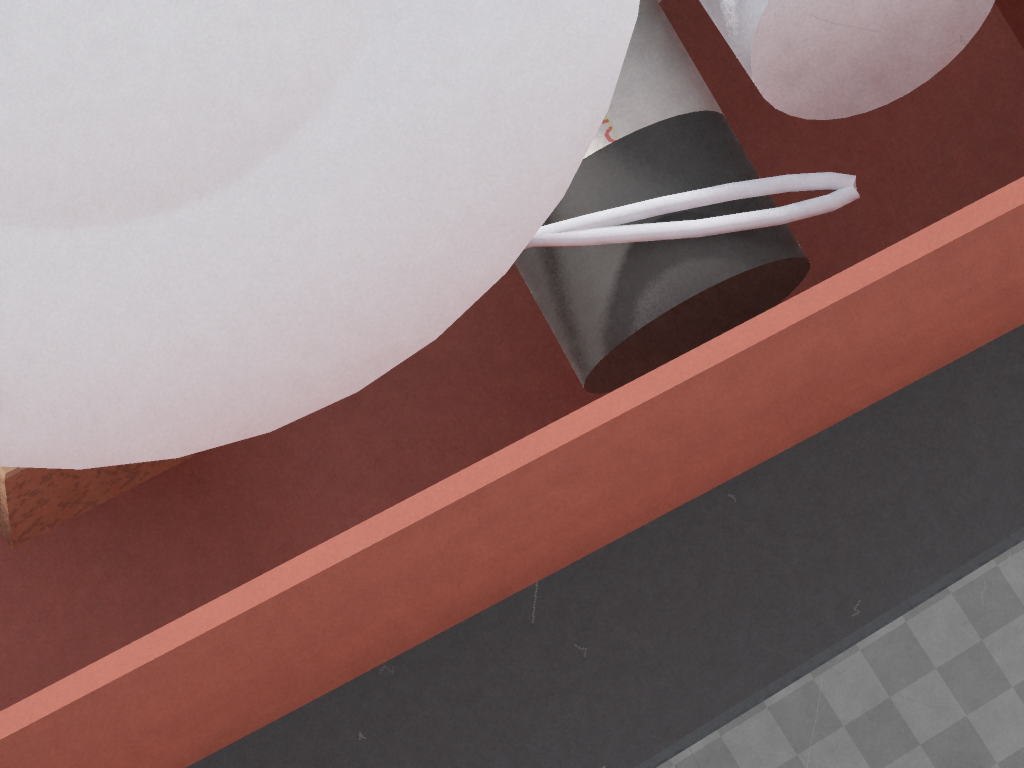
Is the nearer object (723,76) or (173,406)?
(173,406)

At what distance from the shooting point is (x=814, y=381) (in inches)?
22.16

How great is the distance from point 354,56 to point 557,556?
0.150 metres

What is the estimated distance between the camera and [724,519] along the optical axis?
2.113 ft

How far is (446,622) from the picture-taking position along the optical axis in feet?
2.052

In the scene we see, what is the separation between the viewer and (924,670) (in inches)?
57.96

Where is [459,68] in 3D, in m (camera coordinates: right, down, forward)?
(-0.011, -0.066, 0.523)

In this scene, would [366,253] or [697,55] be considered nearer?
[366,253]

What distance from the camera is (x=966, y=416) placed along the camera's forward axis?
0.650m

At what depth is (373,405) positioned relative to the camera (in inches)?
25.50

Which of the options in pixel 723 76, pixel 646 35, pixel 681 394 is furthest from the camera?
pixel 723 76

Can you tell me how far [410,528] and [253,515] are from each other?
172 mm

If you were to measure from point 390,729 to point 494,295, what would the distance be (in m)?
0.115

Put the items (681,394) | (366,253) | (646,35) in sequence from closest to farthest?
1. (681,394)
2. (366,253)
3. (646,35)

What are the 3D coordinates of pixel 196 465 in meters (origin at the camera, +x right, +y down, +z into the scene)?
(-0.081, 0.021, 0.644)

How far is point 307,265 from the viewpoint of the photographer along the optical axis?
53.7cm

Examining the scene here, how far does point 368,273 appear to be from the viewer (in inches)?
21.17

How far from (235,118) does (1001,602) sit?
1.031 metres

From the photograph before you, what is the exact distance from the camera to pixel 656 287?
0.555 meters

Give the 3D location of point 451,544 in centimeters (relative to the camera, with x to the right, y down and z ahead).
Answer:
(-1.2, 3.3, 51.7)

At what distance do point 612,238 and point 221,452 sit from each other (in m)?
0.143

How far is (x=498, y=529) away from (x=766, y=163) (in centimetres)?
17.3
